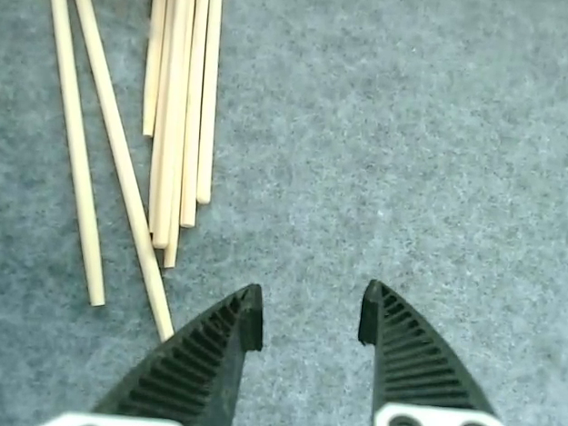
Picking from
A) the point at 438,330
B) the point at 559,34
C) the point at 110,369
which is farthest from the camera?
the point at 559,34

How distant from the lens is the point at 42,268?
14.5cm

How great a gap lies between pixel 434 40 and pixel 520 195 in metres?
0.088

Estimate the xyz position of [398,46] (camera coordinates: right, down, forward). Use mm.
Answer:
(56, -82, 201)

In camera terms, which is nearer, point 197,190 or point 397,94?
point 197,190

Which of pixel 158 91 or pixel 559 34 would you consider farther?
pixel 559 34

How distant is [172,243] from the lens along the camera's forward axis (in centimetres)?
15.0

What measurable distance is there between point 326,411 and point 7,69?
0.176 m

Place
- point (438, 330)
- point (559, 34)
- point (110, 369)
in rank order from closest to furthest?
point (110, 369), point (438, 330), point (559, 34)

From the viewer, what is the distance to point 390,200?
180 millimetres

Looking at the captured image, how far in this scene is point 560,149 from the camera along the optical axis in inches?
8.19

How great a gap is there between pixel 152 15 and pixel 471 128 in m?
0.154

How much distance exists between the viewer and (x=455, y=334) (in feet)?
0.566

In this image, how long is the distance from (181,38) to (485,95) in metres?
0.149

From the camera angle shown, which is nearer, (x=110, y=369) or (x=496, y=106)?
(x=110, y=369)

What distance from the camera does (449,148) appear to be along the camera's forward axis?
0.635 ft

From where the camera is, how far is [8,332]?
13.8 cm

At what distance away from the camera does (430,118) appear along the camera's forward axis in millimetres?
195

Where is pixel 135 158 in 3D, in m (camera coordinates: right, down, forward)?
(-0.057, -0.021, 0.159)

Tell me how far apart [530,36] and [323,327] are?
0.196 metres

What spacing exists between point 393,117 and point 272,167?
0.064m

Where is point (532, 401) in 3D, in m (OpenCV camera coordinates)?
(0.106, 0.081, 0.172)

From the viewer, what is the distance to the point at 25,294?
14.2 cm
